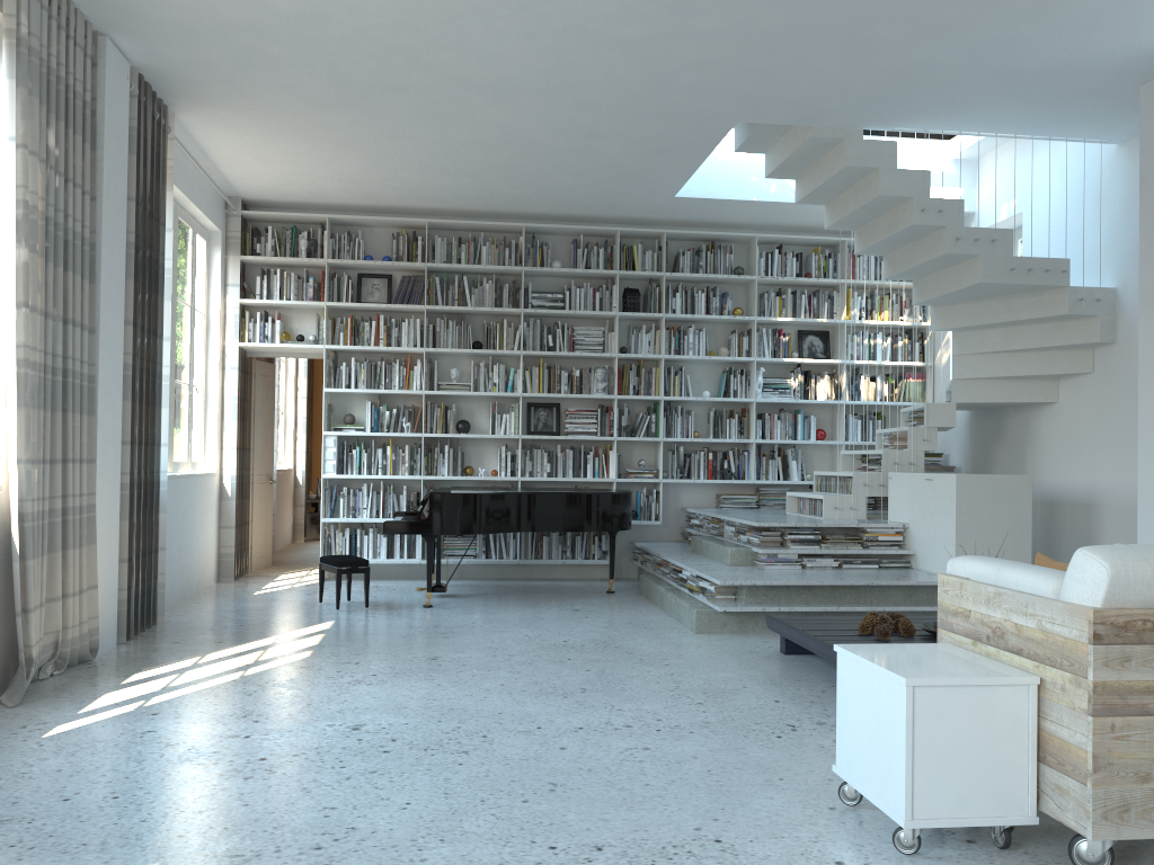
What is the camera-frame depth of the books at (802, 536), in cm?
704.3
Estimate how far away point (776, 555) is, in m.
6.901
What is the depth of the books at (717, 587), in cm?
646.8
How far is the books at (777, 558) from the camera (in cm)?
691.4
